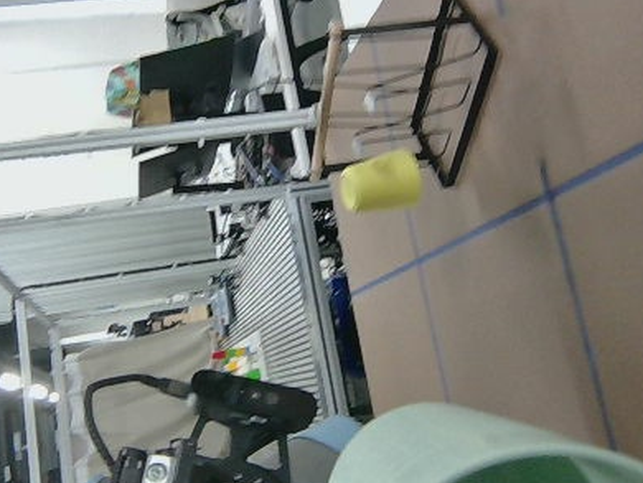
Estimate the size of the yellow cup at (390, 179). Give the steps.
Actual size ≈ 10.1 cm
Endpoints: (339, 186), (419, 176)
Size in the image = √((419 − 339)² + (186 − 176)²) = 81 px
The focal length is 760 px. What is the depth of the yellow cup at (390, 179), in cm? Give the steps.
Depth = focal length × actual size ÷ size in the image = 760 × 10.1 ÷ 81 = 94.8 cm
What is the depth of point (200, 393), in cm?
44.9
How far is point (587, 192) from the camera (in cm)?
73.8
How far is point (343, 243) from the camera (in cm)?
159.0
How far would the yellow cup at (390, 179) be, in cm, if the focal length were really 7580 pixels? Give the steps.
Depth = focal length × actual size ÷ size in the image = 7580 × 10.1 ÷ 81 = 945.2 cm
